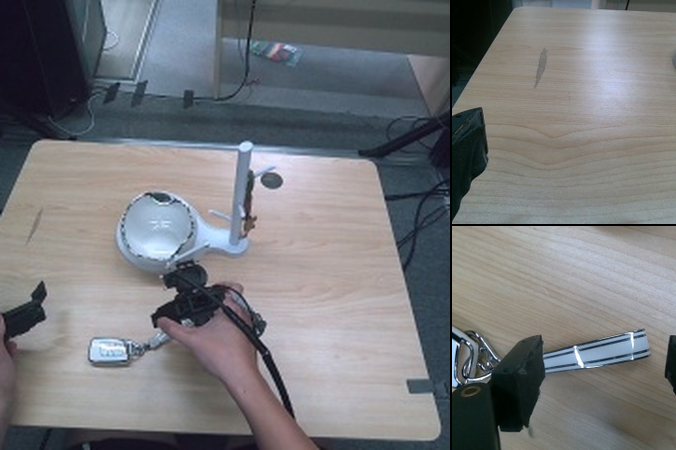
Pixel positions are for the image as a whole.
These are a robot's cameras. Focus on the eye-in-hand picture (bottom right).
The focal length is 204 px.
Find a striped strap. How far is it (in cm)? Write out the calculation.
Location: (597, 349)
Edges: (593, 340), (599, 366)
Size in pixels = sqrt((599 - 593)^2 + (366 - 340)^2) = 27 px
Actual size ≈ 1.7 cm
Distance from the camera = focal length * actual size / size in pixels = 204 * 1.7 / 27 = 12.8 cm
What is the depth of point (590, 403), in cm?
14.3
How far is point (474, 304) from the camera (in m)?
0.154
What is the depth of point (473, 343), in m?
0.149
